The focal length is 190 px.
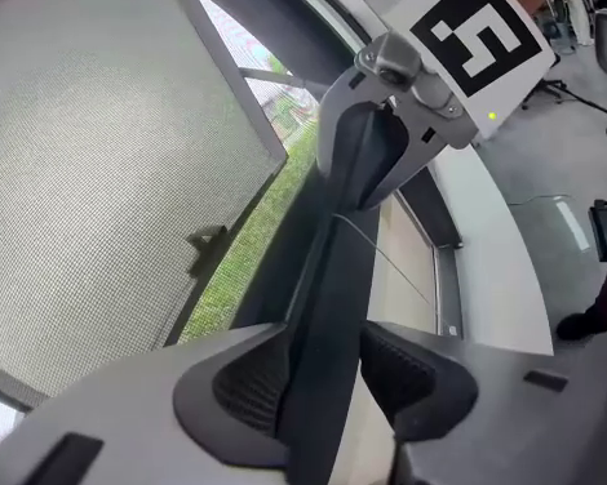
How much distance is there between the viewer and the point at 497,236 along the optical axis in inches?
22.06

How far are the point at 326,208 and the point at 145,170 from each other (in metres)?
0.356

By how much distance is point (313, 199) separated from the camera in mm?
160

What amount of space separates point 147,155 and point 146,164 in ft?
0.061

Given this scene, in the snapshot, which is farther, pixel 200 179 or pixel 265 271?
pixel 200 179

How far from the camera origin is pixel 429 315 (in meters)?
0.616

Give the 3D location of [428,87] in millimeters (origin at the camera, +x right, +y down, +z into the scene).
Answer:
(76, -97, 86)

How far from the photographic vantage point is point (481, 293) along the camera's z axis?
525mm

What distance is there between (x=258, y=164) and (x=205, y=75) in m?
0.283

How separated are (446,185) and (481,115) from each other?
1135 mm

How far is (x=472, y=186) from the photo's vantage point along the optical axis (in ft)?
2.533

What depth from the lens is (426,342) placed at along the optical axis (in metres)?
0.059

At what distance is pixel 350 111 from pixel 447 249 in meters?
0.820

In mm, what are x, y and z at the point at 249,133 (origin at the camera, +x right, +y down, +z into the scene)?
(-160, -311, 510)

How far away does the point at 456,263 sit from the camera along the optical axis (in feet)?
2.162

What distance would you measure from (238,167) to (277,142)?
167 millimetres

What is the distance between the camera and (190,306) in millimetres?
342

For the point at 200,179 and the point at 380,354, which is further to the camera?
the point at 200,179

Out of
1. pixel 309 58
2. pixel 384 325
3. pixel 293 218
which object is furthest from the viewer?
pixel 309 58

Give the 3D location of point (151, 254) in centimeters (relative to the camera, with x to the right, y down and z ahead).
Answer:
(-27.3, 2.5, 30.9)

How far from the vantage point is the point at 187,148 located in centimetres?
36.6

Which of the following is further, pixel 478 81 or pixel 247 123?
pixel 247 123

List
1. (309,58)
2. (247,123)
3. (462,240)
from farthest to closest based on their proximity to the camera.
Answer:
(462,240), (247,123), (309,58)
